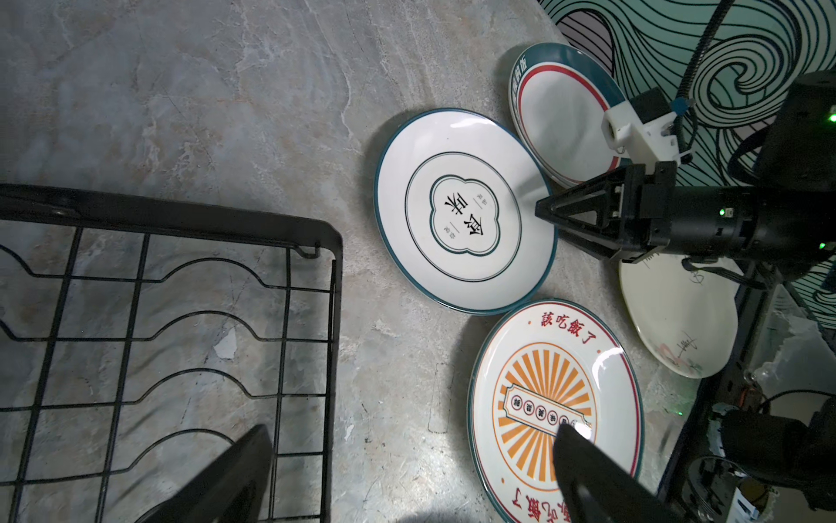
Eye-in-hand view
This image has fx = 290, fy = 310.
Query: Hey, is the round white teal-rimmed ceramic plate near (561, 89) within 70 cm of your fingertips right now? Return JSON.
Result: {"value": true}
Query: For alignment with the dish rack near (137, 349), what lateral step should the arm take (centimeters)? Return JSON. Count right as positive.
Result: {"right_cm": -18.6}
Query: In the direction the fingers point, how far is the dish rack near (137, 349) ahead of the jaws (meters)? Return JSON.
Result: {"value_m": 0.091}
